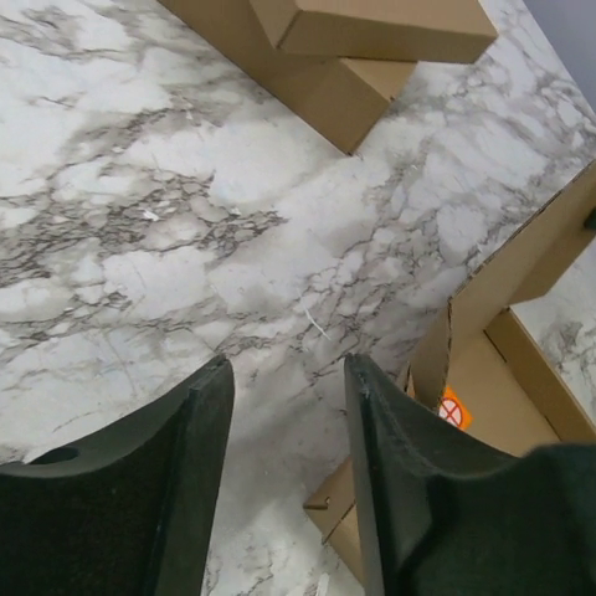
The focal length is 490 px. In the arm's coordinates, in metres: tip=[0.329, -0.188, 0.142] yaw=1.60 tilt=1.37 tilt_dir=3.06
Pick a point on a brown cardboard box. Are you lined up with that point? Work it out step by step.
Brown cardboard box: pixel (380, 30)
Where the gripper would land if lowered straight down: (186, 439)
Gap right in the picture ≈ 0.077 m
Gap up in the picture ≈ 0.253 m
Picture right, in the arm's axes = (cos(yaw), sin(yaw)) = (cos(1.60), sin(1.60)) = (-0.029, 1.000)
Picture up, in the arm's axes = (-sin(yaw), cos(yaw)) = (-1.000, -0.029)
Move = gap right × picture right + gap up × picture up = 0.077 × (-0.029, 1.000) + 0.253 × (-1.000, -0.029) = (-0.255, 0.070) m
Goal = tip + move = (0.329, -0.188) + (-0.255, 0.070) = (0.074, -0.118) m
Length of the move = √((-0.255)² + 0.070²) = 0.264 m
Lined up (within 0.02 m)? 0.264 ≥ 0.02, so no
